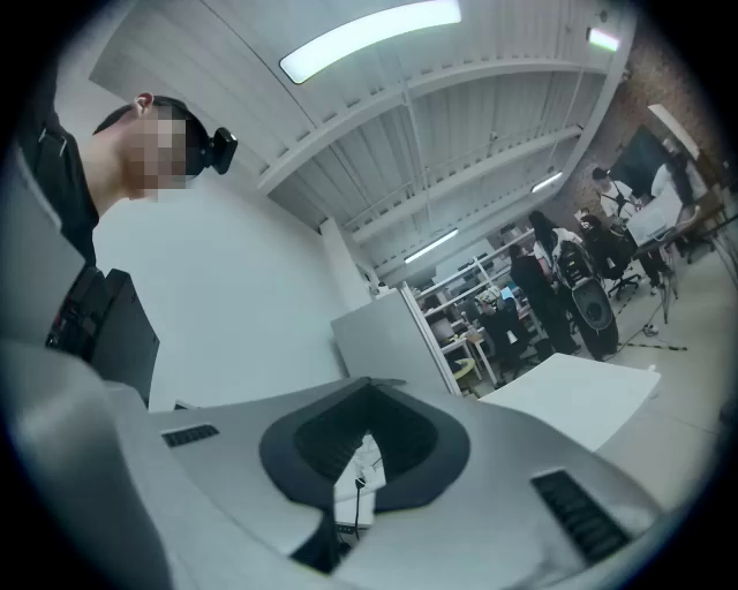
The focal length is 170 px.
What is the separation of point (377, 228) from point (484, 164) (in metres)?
1.975

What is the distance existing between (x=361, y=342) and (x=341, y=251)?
48.05 inches

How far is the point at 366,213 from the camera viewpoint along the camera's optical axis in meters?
2.337

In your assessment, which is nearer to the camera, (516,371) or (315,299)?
(315,299)

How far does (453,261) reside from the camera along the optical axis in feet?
14.418

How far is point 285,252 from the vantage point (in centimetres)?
122.6

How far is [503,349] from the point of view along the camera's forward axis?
182.1 cm

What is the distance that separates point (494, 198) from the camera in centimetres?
315.8

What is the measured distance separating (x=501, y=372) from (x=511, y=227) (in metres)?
2.930

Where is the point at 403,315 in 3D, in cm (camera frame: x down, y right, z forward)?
(14.5, 20.3, 100.9)

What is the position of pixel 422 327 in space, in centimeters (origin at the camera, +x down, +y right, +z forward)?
(21.2, 30.7, 95.5)

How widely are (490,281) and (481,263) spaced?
1.440 ft

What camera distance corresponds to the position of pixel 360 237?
257.6 cm

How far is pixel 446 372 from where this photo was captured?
33.85 inches

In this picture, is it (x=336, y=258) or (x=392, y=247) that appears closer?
(x=336, y=258)

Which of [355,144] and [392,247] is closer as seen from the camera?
[355,144]

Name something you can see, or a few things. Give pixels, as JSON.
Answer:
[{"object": "cable", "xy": [360, 485]}, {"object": "white table", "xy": [575, 392]}]

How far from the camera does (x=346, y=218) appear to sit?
7.441 ft
